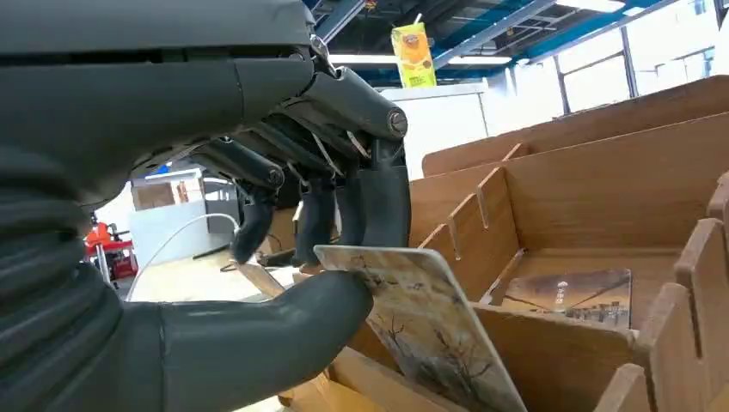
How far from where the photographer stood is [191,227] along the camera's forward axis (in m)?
1.541

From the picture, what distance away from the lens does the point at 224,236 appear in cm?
152.7
